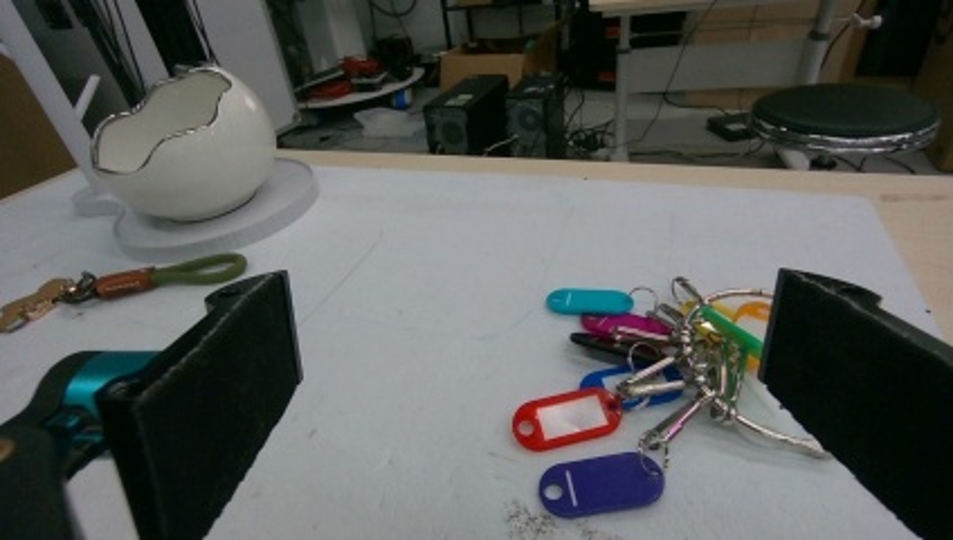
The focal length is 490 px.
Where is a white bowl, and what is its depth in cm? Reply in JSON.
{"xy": [183, 151], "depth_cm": 33.9}
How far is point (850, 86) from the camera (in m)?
1.058
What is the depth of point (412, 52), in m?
3.092
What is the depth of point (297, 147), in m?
2.489
